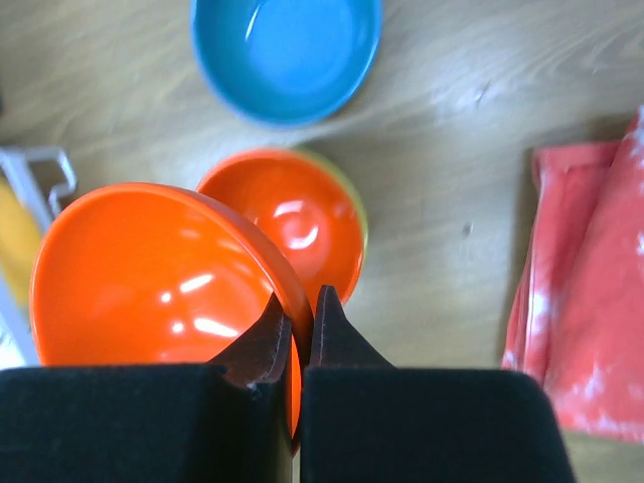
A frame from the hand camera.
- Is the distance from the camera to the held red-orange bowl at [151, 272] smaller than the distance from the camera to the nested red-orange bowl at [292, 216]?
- Yes.
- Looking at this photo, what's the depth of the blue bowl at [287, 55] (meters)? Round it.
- I'd say 0.27 m.
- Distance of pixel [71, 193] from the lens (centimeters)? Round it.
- Roughly 34 cm from the viewpoint.
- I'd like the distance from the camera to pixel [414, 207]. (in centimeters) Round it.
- It's about 29 cm away.
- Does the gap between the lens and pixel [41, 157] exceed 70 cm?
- No.
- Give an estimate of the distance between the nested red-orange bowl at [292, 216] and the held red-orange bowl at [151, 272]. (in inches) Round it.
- It's about 4 in.
